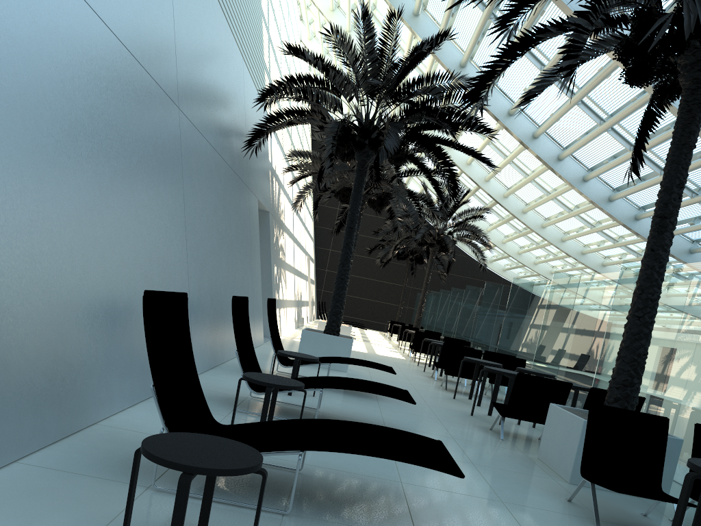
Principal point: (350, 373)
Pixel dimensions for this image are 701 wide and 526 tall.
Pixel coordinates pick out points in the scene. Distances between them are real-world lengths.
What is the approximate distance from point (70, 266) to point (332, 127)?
284 inches

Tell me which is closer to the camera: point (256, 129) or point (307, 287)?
point (256, 129)

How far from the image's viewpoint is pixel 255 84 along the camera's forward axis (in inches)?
534

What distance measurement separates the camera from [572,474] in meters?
5.84

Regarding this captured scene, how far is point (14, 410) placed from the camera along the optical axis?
3547 millimetres

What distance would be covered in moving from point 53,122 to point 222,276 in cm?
535

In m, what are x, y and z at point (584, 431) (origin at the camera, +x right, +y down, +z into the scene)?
(2.27, 0.55, 5.78)

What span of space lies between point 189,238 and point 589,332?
22.4 ft

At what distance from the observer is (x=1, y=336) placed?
344 centimetres

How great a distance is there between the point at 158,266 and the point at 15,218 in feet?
8.86

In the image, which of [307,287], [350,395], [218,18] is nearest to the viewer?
[350,395]

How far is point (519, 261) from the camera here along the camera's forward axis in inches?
1165

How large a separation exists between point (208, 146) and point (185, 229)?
2.06 meters

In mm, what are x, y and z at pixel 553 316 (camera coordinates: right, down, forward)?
(3845, -1099, 11306)

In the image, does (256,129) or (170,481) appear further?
(256,129)

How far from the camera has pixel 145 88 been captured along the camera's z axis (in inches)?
238

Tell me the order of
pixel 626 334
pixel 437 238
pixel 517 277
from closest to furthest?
1. pixel 626 334
2. pixel 437 238
3. pixel 517 277

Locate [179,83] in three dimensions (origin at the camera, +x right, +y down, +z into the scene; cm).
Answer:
(-209, -355, 729)

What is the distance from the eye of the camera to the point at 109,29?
16.9 ft

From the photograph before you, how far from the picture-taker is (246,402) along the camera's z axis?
6.68 metres

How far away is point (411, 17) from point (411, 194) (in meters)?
4.98

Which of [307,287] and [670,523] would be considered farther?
[307,287]

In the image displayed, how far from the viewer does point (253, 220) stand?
1278cm
